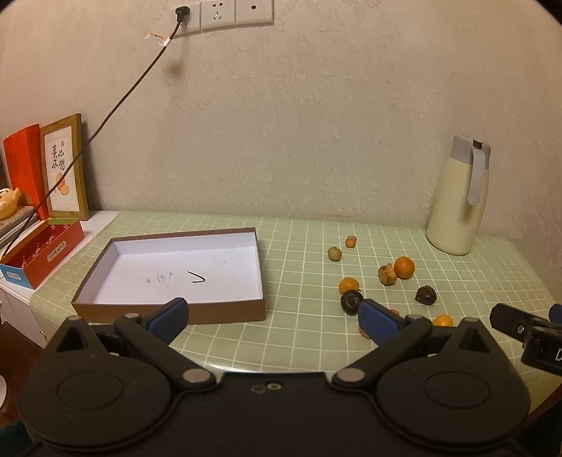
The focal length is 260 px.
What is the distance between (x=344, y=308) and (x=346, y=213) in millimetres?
333

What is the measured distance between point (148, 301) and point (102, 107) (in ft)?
1.963

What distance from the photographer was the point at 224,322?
37.0 cm

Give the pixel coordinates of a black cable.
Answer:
(113,109)

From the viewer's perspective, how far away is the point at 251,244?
540mm

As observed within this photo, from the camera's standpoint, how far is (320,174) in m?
0.616

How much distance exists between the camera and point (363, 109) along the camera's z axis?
520 millimetres

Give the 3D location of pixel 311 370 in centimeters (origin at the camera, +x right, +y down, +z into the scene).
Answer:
(4.6, 16.9, 30.3)

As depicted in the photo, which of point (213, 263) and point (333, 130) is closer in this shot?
point (213, 263)

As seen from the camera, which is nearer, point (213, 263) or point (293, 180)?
point (213, 263)

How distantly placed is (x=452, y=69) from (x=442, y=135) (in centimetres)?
17.8

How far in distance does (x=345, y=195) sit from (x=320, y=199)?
65 millimetres

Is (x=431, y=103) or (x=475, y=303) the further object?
(x=431, y=103)

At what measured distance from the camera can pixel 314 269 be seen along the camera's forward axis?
1.592 feet

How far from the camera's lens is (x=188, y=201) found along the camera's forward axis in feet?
2.289

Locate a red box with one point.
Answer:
[42, 253]

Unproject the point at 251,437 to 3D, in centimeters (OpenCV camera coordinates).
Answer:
(-0.5, 4.0, 4.1)

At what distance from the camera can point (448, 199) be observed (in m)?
0.480

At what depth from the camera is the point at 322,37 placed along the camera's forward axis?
1.462 ft
